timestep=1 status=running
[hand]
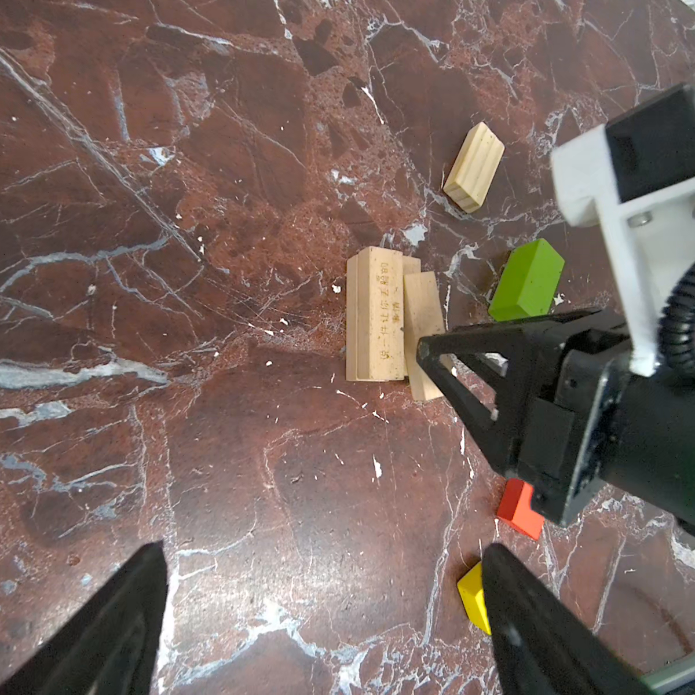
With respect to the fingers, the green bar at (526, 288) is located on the right.
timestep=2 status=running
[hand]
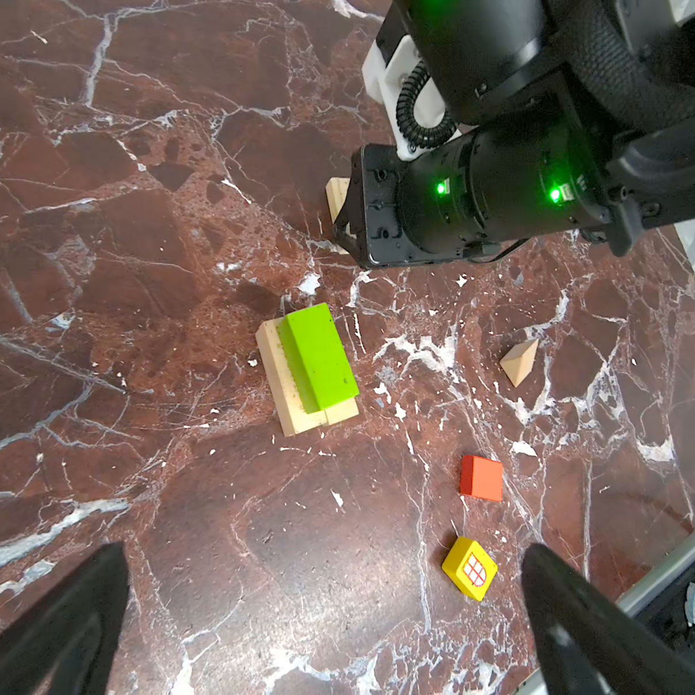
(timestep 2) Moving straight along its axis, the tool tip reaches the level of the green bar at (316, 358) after 16 centimetres.
